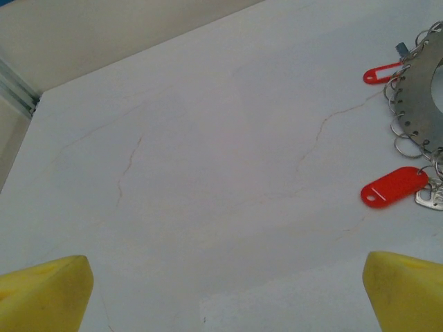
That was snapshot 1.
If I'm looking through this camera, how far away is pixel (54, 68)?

Approximately 506 mm.

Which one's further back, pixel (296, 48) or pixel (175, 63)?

Pixel (175, 63).

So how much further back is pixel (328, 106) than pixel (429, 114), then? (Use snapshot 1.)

Approximately 58 mm.

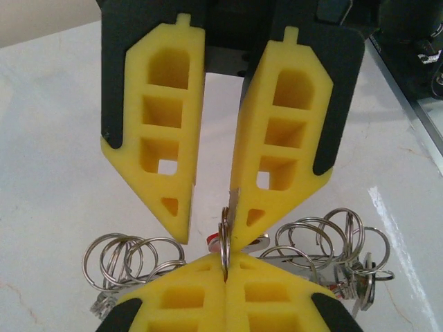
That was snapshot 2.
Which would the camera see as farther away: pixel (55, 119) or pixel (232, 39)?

Pixel (55, 119).

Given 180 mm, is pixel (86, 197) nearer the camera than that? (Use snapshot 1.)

No.

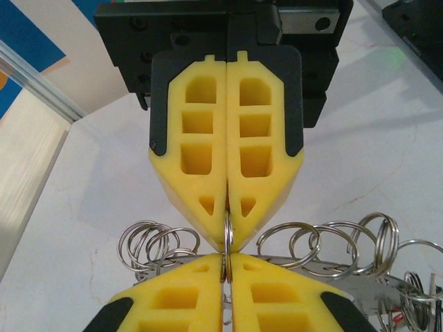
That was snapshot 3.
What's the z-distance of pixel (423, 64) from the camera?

Approximately 318 mm.

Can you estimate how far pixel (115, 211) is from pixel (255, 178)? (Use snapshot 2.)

Approximately 256 mm.

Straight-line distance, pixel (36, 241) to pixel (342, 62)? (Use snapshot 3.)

Approximately 593 mm.

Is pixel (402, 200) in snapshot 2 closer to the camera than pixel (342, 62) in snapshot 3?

Yes.

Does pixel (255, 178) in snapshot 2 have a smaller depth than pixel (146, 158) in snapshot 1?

Yes.

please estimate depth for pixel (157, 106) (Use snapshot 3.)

Approximately 94 mm.

